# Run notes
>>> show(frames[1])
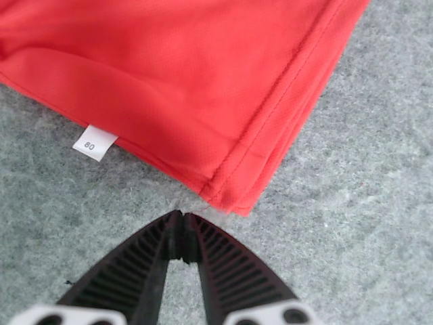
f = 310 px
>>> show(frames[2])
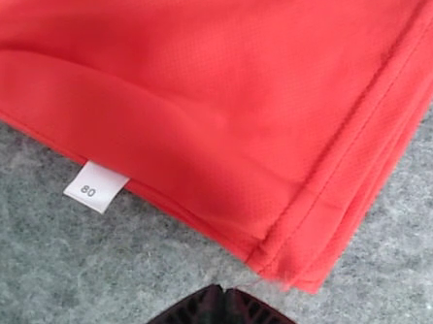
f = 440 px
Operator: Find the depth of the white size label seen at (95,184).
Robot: 16.4 cm
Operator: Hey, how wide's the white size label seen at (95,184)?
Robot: 1.6 cm
